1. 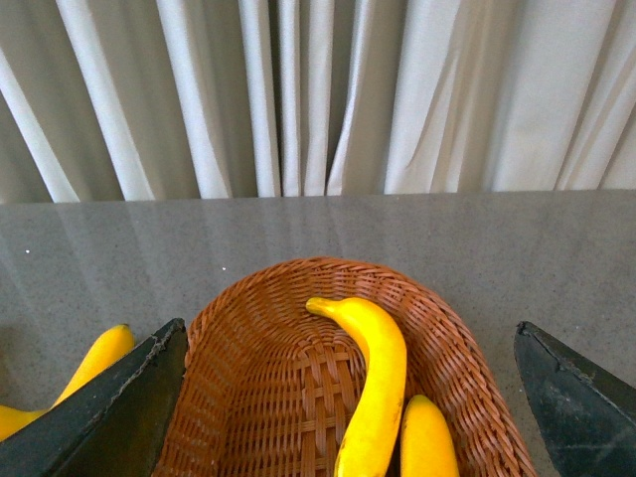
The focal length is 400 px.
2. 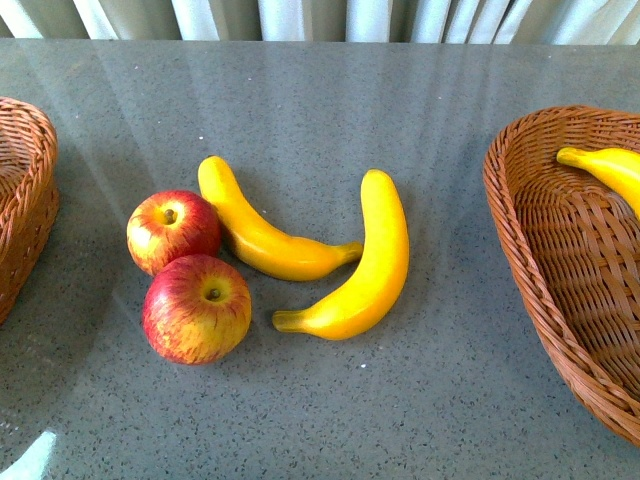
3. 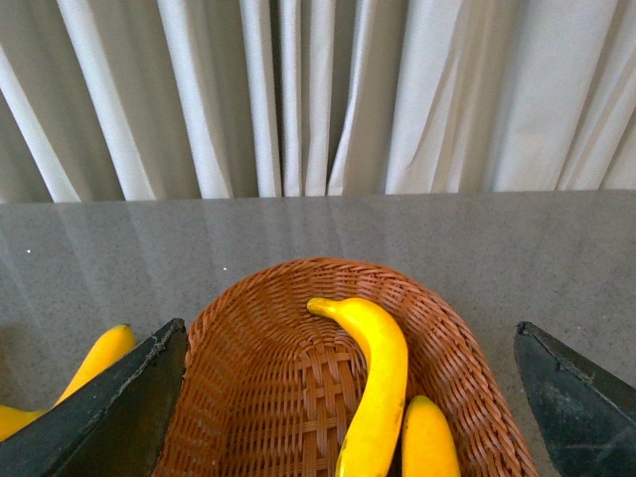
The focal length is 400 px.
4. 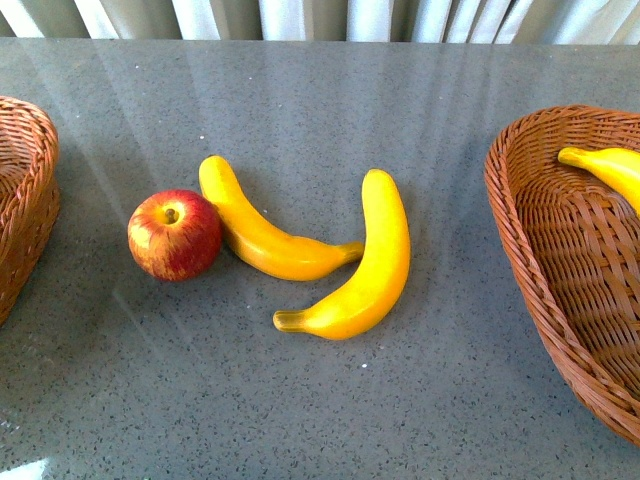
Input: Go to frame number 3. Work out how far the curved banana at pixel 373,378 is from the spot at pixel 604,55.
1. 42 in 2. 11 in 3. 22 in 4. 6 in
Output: 3.
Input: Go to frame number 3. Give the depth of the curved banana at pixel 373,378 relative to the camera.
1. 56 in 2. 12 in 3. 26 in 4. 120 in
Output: 2.
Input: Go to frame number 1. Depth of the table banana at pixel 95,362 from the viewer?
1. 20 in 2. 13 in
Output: 2.
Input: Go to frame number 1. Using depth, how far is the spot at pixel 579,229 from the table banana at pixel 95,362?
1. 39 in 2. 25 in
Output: 2.
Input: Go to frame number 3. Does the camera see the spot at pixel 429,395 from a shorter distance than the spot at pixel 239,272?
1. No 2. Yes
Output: 2.
